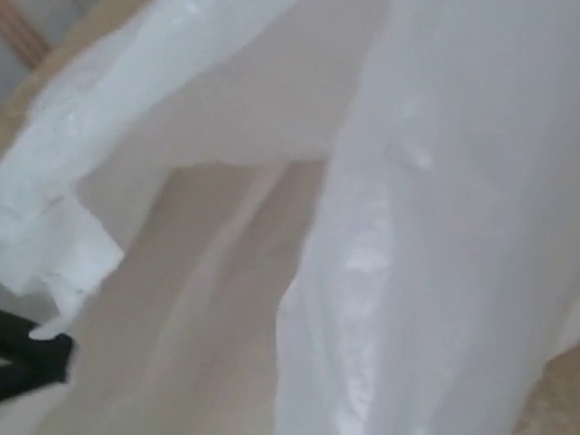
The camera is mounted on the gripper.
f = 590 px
Looking through the camera, the spot at (219, 404) is about 31.9 cm away.
Looking through the camera, the spot at (3, 23) is about 61.7 cm away.
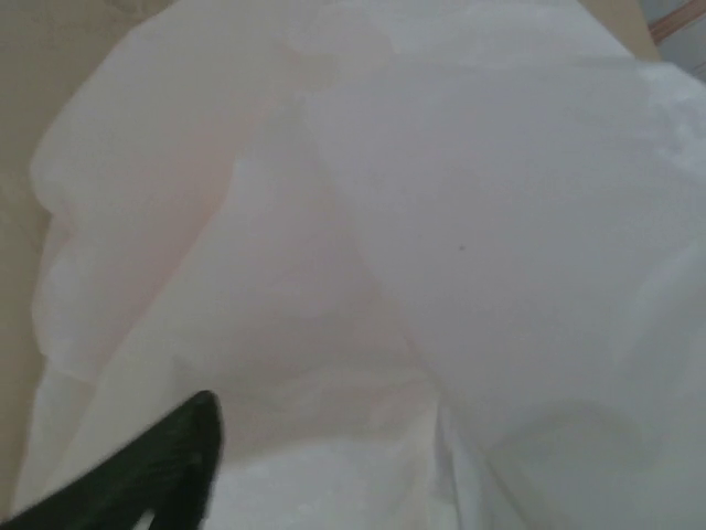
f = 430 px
Looking through the camera, the spot at (306, 181) is about 28.6 cm away.
Looking through the camera, the spot at (35, 398) is about 24.8 cm away.
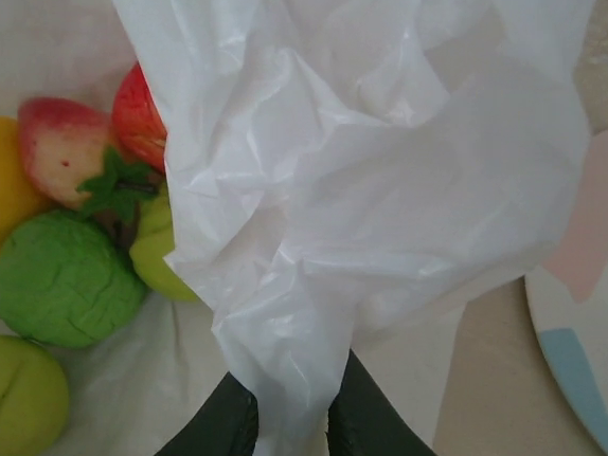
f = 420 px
Looking through the camera, the spot at (546, 342) is about 22.3 cm away.
Looking through the camera, the spot at (380, 374) is about 22.6 cm away.
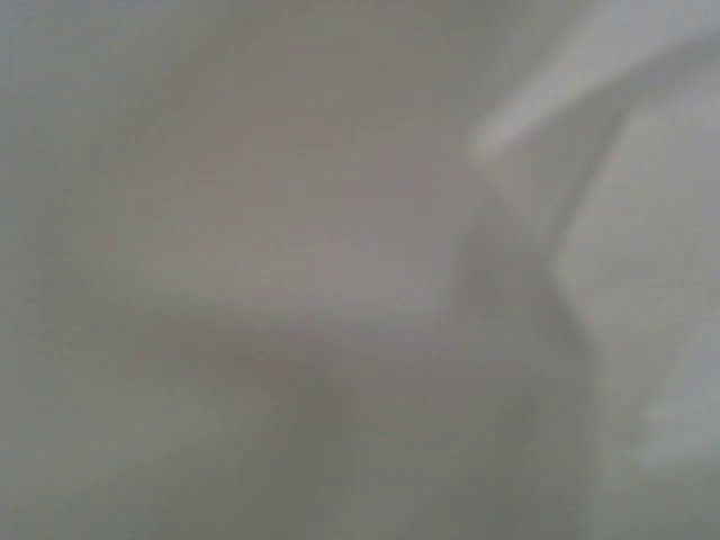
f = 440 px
Looking through the camera, the spot at (655, 419) is about 12.4 cm away.
Looking through the camera, the spot at (550, 168) is about 15.3 cm away.
